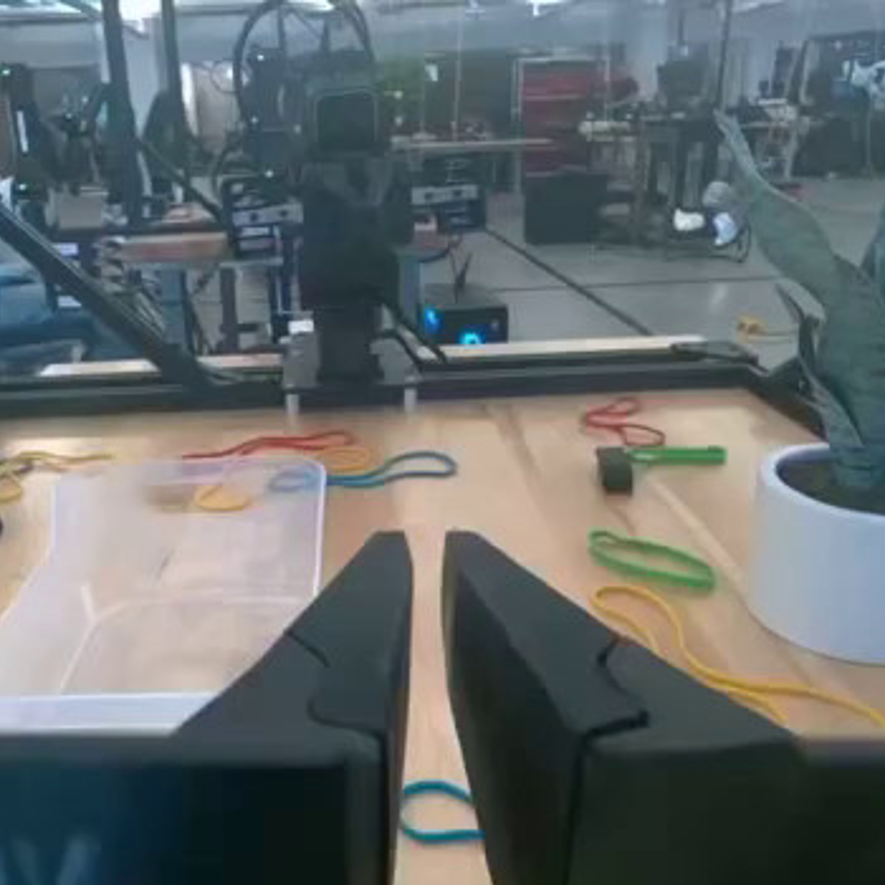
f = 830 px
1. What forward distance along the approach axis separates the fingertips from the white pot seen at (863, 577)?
22.9 centimetres more.
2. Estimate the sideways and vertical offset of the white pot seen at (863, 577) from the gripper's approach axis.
The gripper should go 22.2 centimetres to the right and 12.5 centimetres down.
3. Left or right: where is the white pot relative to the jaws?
right
